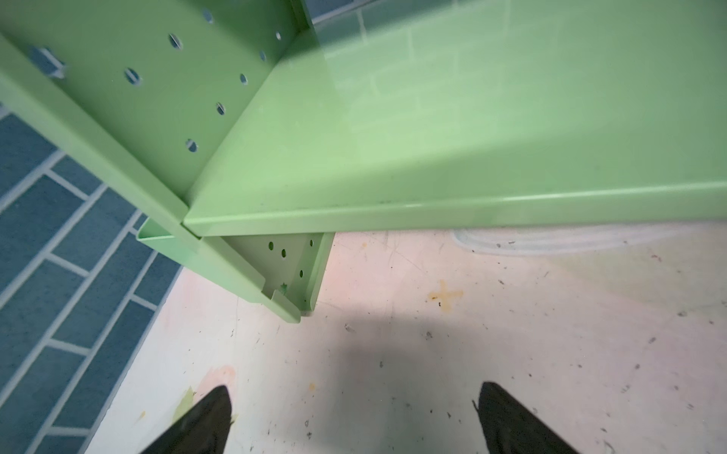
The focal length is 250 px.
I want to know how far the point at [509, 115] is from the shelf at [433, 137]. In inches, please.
1.0 in

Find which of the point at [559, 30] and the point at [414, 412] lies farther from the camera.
The point at [414, 412]

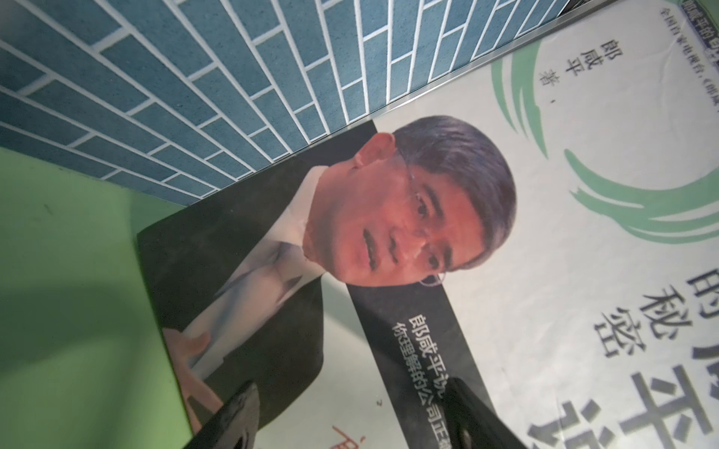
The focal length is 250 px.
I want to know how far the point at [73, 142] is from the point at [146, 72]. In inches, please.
5.2 in

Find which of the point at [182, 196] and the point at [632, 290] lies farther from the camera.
The point at [182, 196]

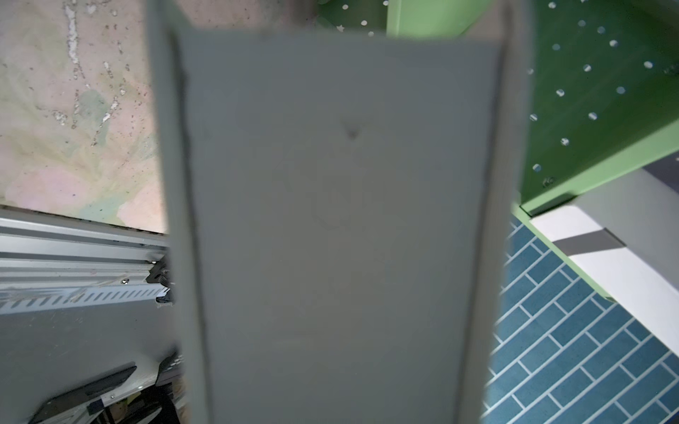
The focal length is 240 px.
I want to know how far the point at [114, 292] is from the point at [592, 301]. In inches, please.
37.9 in

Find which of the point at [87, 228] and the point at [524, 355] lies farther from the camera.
The point at [524, 355]

